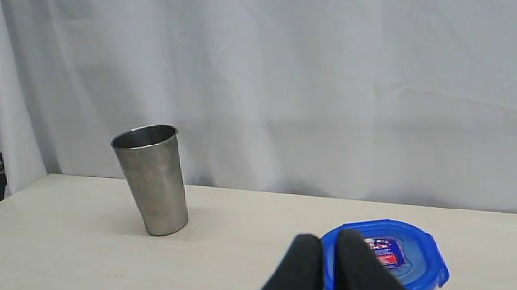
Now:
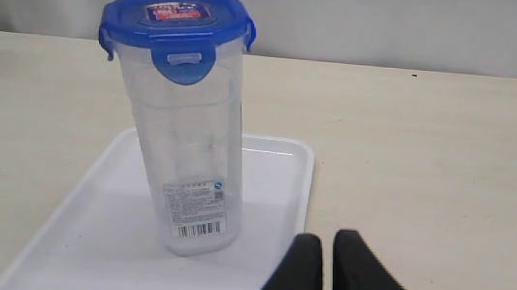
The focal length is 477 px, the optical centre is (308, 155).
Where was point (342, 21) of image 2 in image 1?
[516, 174]
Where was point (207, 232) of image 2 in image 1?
out of view
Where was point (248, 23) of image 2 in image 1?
[441, 268]
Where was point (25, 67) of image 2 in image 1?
[224, 226]
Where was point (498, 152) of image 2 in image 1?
out of view
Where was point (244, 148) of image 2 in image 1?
out of view
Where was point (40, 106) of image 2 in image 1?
[237, 270]
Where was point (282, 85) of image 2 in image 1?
[455, 245]
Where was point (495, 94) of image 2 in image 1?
out of view
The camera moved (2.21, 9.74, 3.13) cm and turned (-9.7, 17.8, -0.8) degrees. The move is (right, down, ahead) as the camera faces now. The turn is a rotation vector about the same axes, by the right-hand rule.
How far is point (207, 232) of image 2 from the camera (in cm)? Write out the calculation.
Same point in image 1: out of view, so can't triangulate
Depth ~ 35.3 cm
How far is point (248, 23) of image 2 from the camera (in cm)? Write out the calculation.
Same point in image 1: (441, 268)
Lens distortion: small
With the camera's turn undone = (441, 268) rotated by (9.7, -17.8, 0.8) degrees = (287, 183)
Parallax in y = 183 - 23 = 160 px
Pixels from centre = 183 - 155 = 28 px
Depth = (focal length * move down - pixels from centre * move ahead) / parallax = (477 * 9.74 - 28 * 3.13) / 160 = (4645.98 - 87.64) / 160 = 4558.34 / 160 = 28.5 cm
